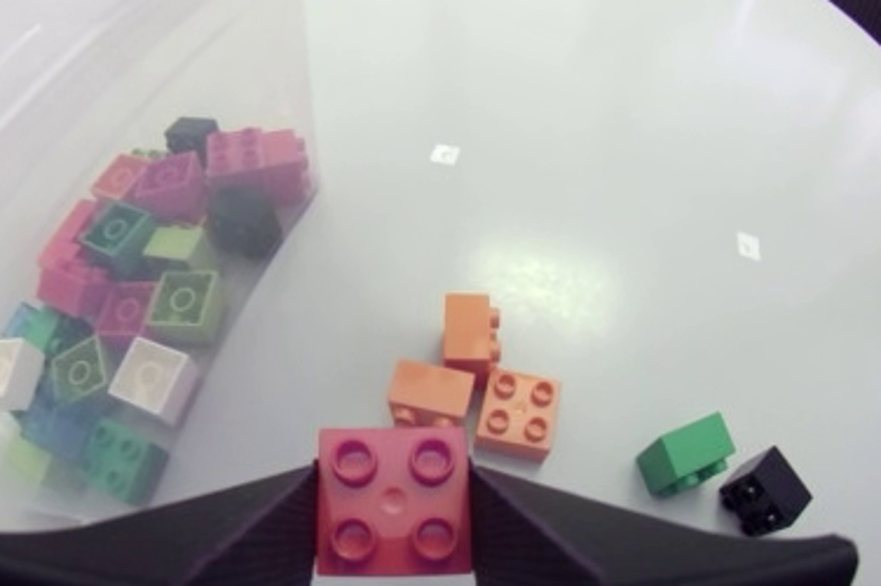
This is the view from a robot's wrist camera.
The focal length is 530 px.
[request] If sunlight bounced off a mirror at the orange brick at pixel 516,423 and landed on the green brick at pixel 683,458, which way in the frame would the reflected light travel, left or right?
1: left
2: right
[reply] 2
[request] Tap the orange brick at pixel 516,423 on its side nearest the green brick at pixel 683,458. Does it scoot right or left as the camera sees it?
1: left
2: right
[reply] 1
